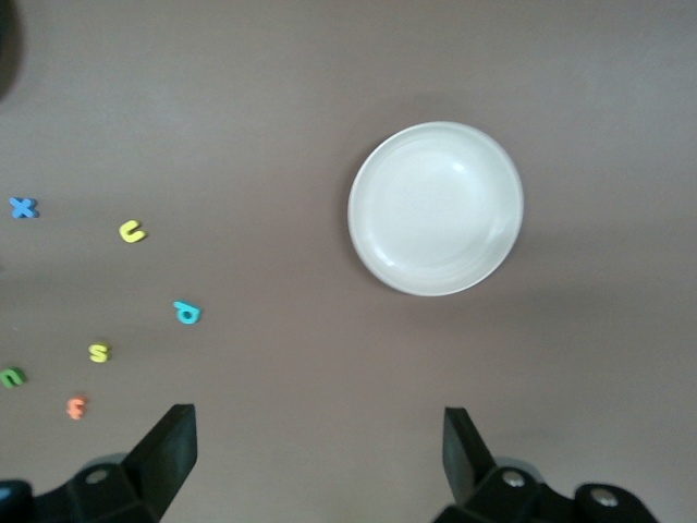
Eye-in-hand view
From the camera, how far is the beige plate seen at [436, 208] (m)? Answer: 0.499 m.
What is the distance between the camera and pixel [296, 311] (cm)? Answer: 53.5 cm.
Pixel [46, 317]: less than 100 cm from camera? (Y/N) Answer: Y.
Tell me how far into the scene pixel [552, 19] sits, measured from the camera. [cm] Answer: 45.7 cm.
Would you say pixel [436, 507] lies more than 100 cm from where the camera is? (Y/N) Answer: N.
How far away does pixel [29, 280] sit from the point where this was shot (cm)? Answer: 52.5 cm.
